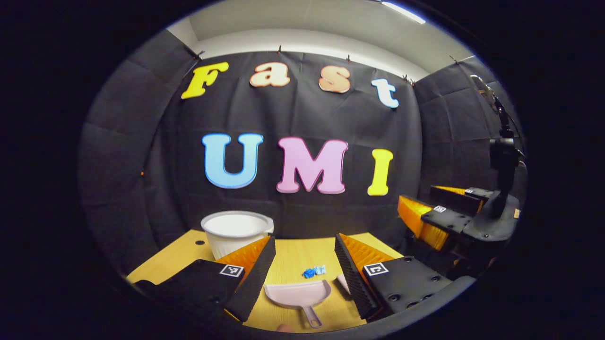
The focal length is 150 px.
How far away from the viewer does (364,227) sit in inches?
34.56

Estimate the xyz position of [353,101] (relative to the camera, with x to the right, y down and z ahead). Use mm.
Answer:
(349, -551, 877)

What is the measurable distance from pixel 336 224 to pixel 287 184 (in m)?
0.397

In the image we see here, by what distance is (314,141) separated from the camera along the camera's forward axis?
2.665 ft

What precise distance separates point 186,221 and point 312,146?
938 millimetres

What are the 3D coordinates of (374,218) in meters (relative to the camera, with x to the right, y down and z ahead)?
(0.482, 0.347, 0.892)

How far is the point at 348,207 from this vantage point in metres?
0.846

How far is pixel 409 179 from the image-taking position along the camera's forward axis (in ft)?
3.169

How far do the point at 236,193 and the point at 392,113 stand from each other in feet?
4.130

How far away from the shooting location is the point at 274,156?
78.1cm

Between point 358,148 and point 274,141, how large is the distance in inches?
19.36

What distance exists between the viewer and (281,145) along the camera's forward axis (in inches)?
30.55

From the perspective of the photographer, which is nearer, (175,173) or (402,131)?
(175,173)

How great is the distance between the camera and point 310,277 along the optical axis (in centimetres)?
42.7

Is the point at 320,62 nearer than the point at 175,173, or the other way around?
the point at 175,173

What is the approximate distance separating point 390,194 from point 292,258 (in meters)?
0.791

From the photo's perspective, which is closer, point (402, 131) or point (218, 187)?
point (218, 187)

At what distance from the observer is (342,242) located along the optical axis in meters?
0.118

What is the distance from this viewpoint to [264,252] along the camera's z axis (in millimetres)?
109

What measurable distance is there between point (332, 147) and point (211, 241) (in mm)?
756

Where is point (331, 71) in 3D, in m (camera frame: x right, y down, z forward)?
(0.214, -0.852, 0.868)
